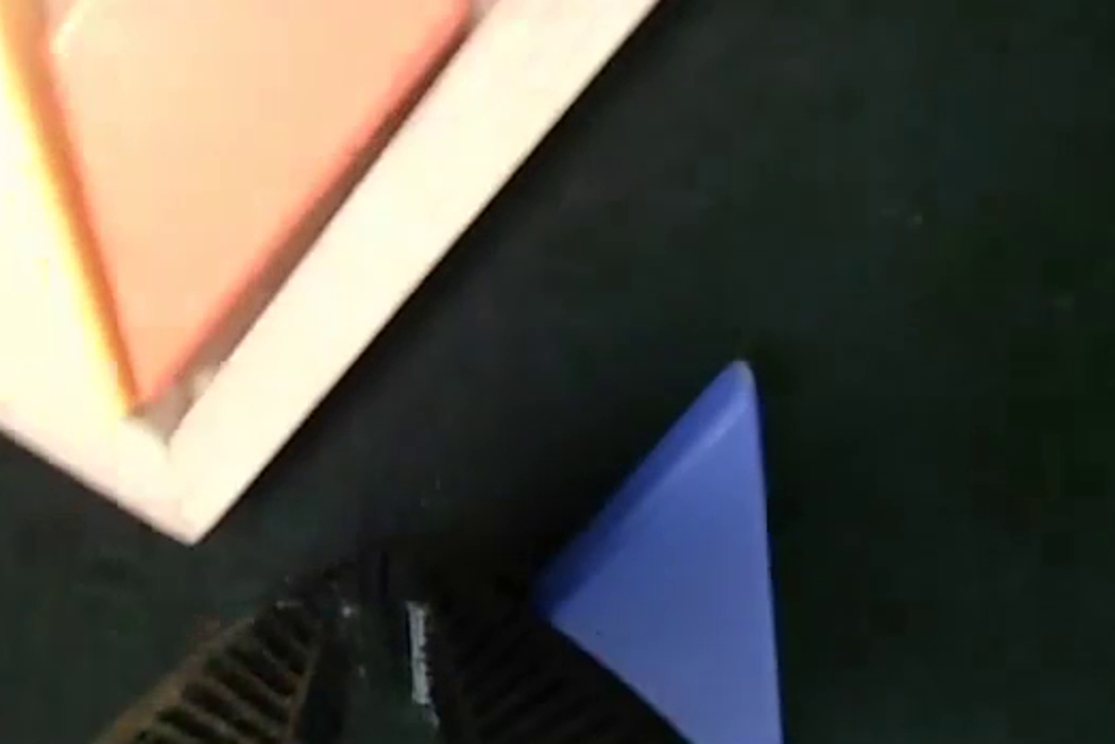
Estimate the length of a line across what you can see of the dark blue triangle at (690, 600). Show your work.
Physical size ≈ 2.7 cm
Endpoints: (539, 612), (772, 595)
Apparent size = √((772 − 539)² + (612 − 595)²) = 234 px
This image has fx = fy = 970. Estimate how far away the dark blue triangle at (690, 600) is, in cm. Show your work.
Distance = focal length × physical size ÷ apparent size = 970 × 2.7 ÷ 234 = 11.2 cm
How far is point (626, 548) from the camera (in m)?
0.111
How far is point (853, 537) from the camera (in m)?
0.115
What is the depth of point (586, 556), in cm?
11.3
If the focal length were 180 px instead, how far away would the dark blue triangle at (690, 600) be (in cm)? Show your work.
Distance = focal length × physical size ÷ apparent size = 180 × 2.7 ÷ 234 = 2.1 cm
